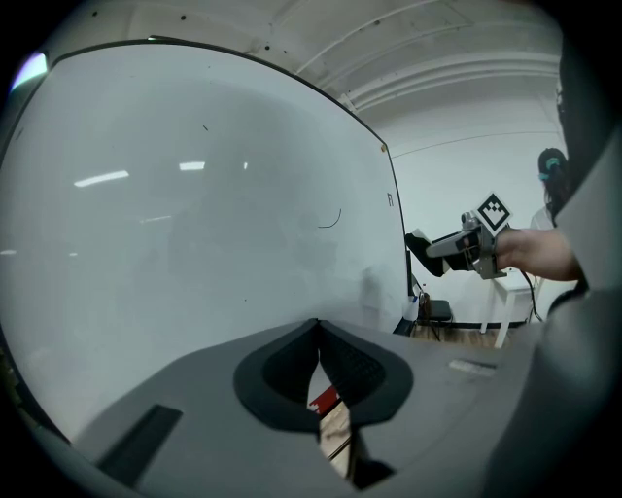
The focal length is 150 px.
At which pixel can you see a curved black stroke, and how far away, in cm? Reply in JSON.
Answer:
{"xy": [336, 221], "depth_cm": 32.3}

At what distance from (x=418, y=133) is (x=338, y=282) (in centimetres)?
215.6

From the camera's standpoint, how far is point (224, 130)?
169mm

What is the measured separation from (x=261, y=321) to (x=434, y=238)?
1.881m

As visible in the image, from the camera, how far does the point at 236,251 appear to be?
0.183 meters

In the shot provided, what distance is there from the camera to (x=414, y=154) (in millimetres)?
1386

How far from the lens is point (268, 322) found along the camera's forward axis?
0.204m

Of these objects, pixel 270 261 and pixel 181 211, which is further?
pixel 270 261

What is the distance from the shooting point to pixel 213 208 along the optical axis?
0.164 metres

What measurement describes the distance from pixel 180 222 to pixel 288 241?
0.507 ft

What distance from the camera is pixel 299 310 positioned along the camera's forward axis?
243mm

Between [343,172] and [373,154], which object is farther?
[373,154]

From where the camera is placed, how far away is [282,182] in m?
0.235

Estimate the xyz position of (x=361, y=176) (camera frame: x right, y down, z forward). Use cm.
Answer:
(15.0, -22.1, 42.1)

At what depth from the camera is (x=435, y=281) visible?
4.568 feet

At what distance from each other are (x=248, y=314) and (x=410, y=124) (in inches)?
94.74

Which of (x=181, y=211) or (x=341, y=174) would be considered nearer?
(x=181, y=211)

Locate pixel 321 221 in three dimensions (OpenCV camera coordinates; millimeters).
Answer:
(17, -52, 291)
